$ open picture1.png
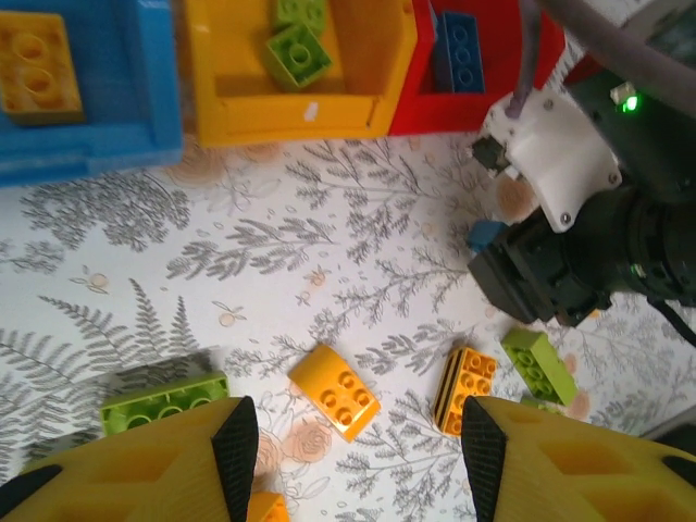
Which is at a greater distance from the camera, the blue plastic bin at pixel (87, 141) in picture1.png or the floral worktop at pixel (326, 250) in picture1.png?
the floral worktop

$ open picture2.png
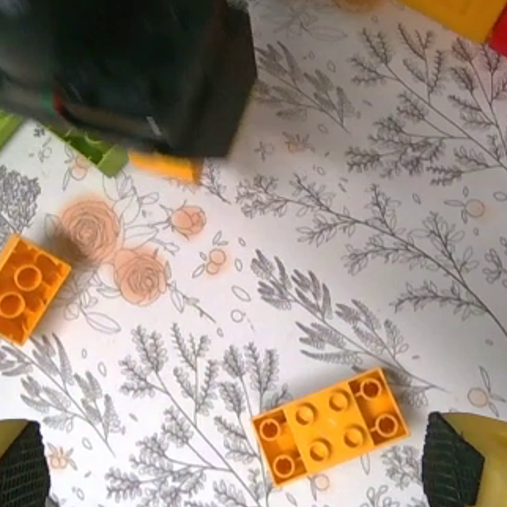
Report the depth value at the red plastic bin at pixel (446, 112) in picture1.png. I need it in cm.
approx. 28.9 centimeters

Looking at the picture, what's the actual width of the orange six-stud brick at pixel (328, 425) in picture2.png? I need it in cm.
approx. 3.1 centimeters

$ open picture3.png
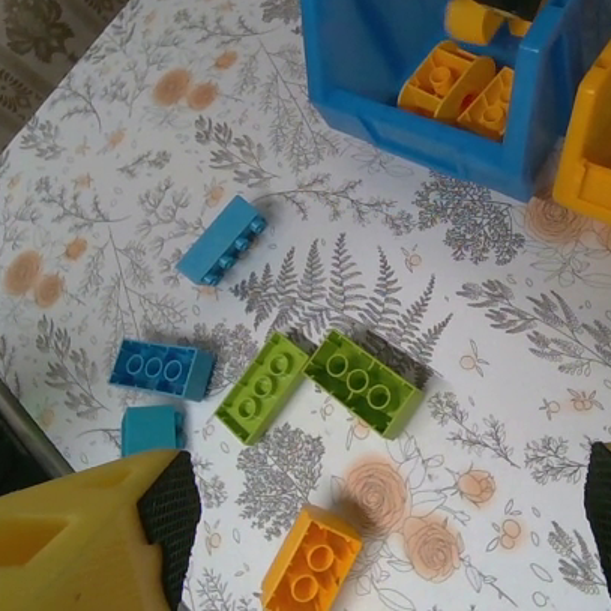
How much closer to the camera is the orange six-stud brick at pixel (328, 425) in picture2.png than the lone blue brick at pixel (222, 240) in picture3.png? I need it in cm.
12.0 centimeters

